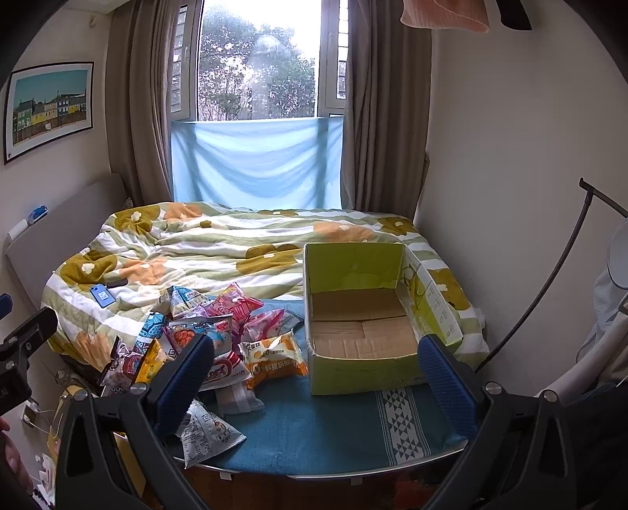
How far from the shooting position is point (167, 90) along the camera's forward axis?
980 millimetres

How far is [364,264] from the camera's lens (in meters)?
0.54

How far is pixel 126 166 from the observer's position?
109.1 cm

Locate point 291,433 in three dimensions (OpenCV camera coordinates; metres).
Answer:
(-0.035, 0.246, 0.294)

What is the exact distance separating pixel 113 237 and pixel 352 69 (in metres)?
1.53

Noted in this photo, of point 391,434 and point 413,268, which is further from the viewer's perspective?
point 413,268

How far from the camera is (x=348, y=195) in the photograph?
1449mm

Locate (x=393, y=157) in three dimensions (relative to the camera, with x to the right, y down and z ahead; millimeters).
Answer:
(501, -691, 1356)

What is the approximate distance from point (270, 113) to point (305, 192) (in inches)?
23.30

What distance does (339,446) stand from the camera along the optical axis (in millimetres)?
278

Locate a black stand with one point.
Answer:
(552, 278)

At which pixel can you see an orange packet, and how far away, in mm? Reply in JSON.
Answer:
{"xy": [275, 357], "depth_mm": 355}

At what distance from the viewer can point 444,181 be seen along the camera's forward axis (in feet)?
3.74

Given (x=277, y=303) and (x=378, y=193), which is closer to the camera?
(x=277, y=303)

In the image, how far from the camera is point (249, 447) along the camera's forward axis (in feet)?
0.88

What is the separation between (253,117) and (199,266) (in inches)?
40.39

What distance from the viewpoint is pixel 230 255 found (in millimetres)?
978

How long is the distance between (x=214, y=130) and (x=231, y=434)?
1.59 m

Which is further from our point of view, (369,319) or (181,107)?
(181,107)
